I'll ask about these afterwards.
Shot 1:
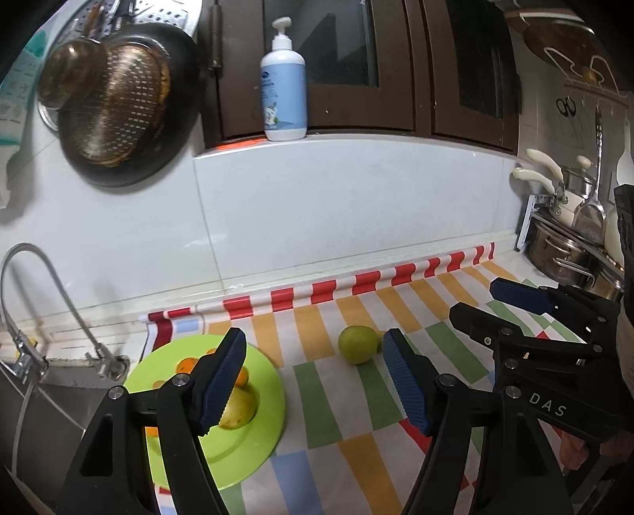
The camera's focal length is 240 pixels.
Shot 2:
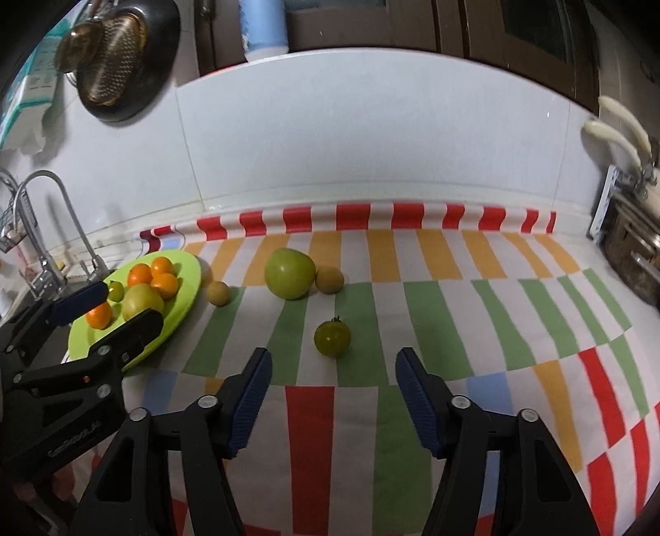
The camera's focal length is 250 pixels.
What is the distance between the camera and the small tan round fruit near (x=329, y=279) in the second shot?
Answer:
23.9 cm
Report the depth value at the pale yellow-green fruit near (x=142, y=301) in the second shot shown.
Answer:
19.7 cm
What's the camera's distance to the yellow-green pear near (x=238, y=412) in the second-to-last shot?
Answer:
19.3 cm
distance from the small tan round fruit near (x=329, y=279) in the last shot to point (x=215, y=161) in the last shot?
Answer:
23.8 cm
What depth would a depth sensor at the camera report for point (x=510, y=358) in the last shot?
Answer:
17.1 cm
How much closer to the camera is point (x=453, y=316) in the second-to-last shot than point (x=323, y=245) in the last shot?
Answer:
18.0 cm
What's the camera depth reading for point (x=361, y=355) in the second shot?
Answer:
19.3 cm
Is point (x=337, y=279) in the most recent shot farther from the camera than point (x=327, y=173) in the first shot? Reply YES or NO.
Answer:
NO
